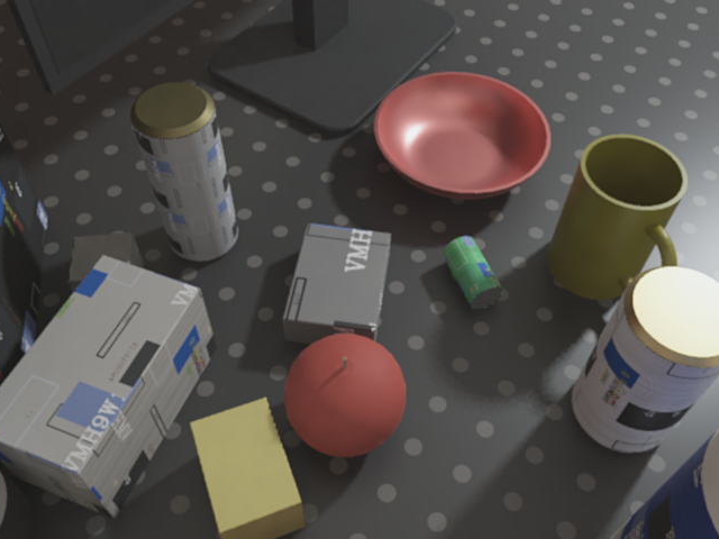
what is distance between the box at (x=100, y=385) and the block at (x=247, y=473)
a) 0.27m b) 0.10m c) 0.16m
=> b
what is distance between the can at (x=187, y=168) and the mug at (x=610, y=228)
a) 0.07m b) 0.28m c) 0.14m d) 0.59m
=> b
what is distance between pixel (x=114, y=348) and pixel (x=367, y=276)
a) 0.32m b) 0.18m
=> b
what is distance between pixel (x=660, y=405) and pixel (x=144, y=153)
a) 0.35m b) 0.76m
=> a
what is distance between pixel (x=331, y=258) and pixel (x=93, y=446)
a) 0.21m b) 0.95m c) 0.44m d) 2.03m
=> a
